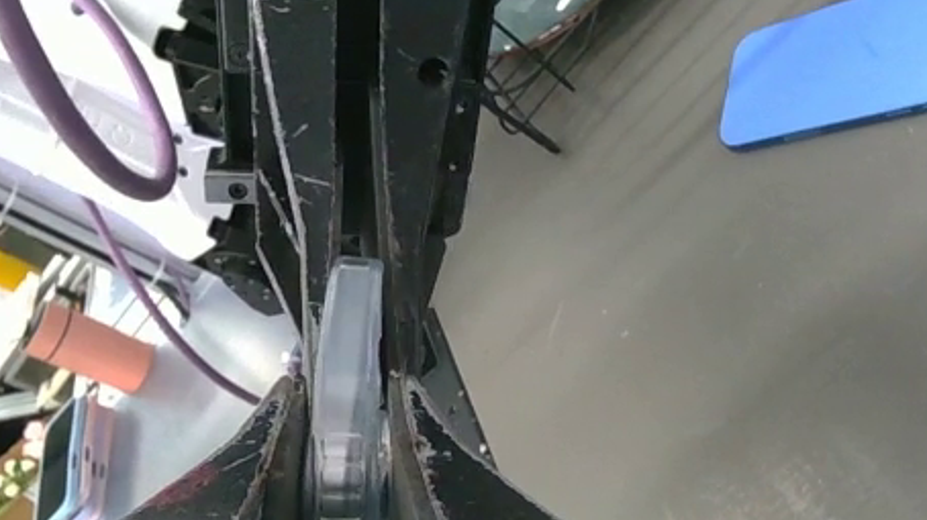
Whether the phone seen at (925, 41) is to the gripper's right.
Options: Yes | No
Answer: Yes
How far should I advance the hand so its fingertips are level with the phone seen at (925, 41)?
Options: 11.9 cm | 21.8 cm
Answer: 21.8 cm
